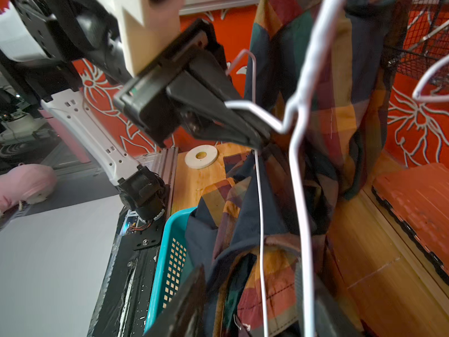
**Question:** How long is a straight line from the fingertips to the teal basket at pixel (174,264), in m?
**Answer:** 0.322

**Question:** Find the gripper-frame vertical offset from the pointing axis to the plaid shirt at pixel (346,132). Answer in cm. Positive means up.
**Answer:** -2.8

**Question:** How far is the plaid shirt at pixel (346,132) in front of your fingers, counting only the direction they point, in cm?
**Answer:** 30.6

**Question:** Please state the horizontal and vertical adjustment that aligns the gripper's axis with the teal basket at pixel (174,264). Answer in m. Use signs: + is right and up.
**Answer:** [-0.147, -0.228]

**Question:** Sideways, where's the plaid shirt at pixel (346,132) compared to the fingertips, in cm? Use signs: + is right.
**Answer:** 18.8

